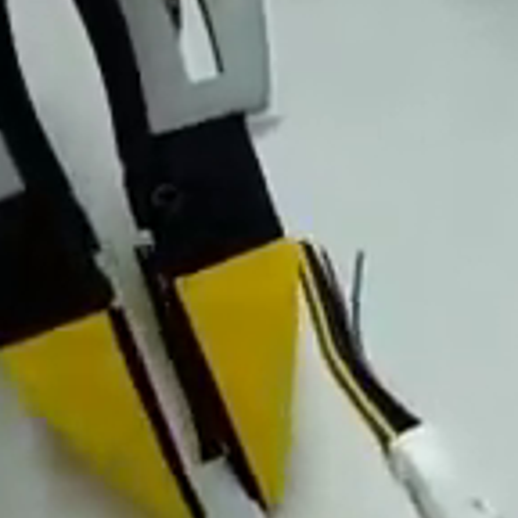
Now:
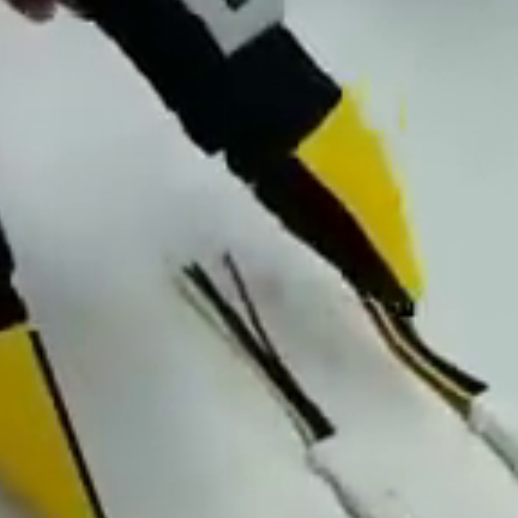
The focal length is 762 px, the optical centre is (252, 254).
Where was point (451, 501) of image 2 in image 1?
out of view
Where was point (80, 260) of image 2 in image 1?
hidden
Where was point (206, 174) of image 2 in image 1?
hidden
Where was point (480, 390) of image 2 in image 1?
[409, 427]
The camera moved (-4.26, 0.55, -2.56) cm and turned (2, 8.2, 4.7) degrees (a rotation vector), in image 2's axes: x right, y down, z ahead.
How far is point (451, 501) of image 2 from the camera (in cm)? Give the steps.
In image 1: out of view, so can't triangulate
Depth ≈ 16.4 cm
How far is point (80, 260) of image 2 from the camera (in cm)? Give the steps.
In image 1: hidden, so can't triangulate
Depth ≈ 23.2 cm
